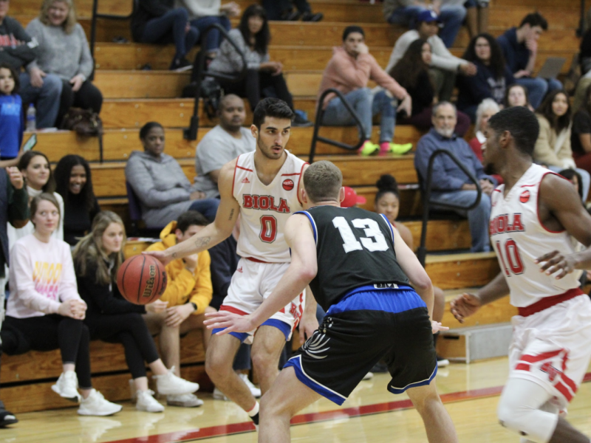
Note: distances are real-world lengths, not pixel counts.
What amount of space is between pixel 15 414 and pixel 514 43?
11006mm

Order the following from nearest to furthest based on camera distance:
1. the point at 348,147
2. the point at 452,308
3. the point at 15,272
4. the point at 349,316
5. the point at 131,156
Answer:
1. the point at 349,316
2. the point at 452,308
3. the point at 15,272
4. the point at 131,156
5. the point at 348,147

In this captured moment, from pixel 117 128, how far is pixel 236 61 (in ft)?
4.81

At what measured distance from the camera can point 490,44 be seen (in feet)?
61.9

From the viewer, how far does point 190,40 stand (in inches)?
695

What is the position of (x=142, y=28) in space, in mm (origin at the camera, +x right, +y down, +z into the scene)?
(-1635, -2061, 17756)

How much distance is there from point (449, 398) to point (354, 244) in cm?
466

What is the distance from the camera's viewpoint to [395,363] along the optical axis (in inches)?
270

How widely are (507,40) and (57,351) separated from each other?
10.5m

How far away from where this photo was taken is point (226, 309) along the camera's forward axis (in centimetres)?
906

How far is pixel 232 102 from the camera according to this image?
45.9 feet

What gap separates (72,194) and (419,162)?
421 centimetres

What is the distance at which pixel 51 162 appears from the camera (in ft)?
48.3

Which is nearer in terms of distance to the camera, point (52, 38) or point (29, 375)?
point (29, 375)

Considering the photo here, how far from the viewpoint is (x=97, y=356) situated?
11599mm

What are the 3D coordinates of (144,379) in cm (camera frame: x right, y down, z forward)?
(-102, 106, 1120)

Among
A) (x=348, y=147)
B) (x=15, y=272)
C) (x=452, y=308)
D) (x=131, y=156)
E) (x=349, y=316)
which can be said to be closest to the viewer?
(x=349, y=316)

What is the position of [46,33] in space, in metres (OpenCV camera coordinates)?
(-2.27, -1.72, 15.22)

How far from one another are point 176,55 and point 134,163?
4.27m

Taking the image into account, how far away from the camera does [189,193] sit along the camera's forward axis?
13613 millimetres

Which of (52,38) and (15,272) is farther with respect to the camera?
(52,38)

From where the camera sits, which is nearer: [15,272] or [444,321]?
[15,272]

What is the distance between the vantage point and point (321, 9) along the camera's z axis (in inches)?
871
